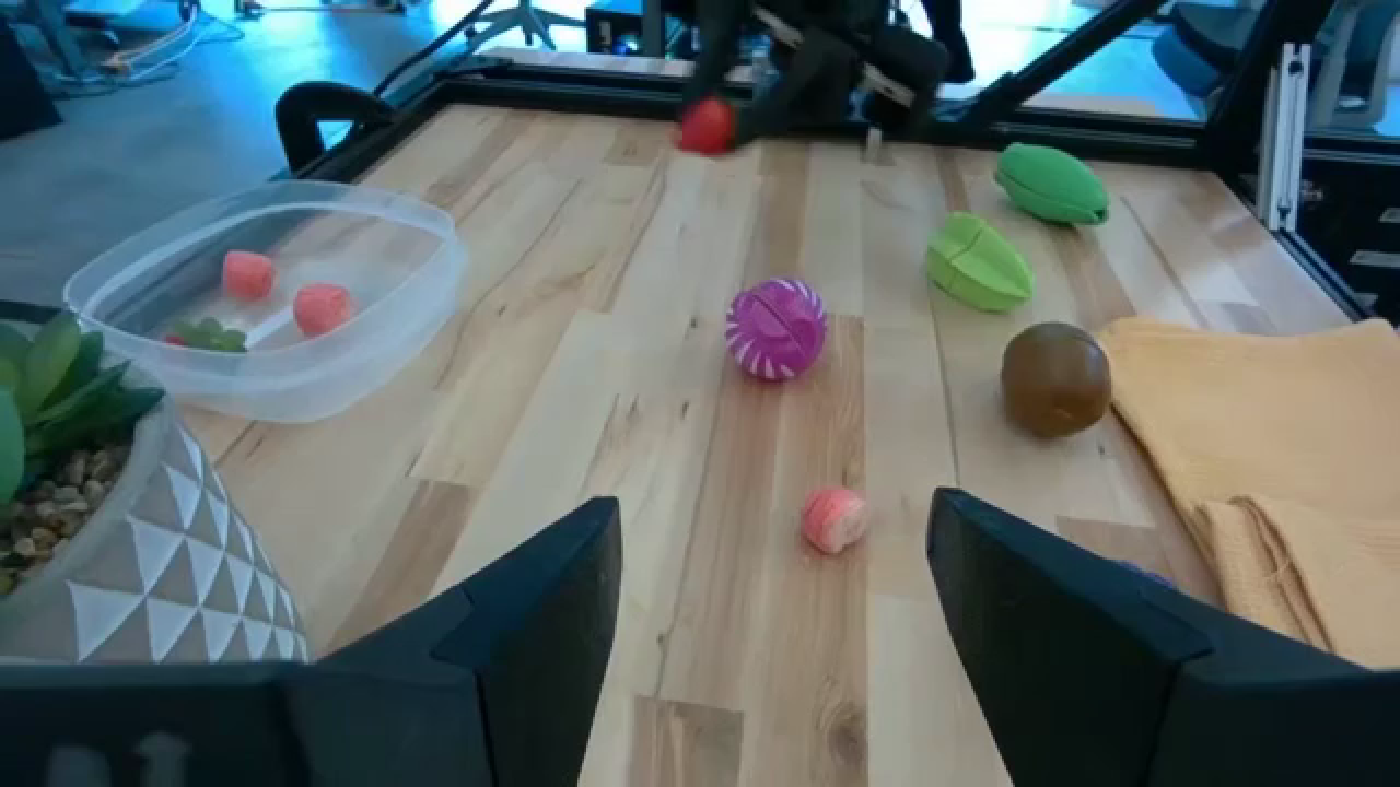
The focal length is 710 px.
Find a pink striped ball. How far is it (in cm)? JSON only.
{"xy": [775, 331], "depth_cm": 36.9}
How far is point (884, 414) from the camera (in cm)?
37.5
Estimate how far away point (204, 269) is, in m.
0.412
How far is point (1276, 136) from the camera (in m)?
0.577
